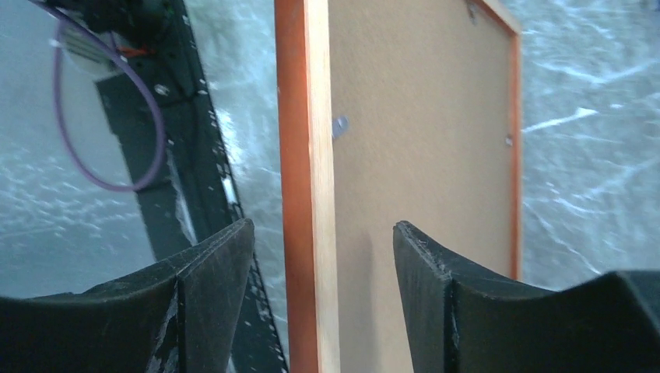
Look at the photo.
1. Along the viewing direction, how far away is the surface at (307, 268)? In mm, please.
135 millimetres
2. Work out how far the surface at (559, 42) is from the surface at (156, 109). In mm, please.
475 millimetres
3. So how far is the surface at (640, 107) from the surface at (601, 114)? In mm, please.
45 millimetres
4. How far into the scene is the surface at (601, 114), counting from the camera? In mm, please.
389 millimetres
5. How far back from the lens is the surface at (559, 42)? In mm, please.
385 millimetres
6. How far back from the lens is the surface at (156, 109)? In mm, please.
395 millimetres
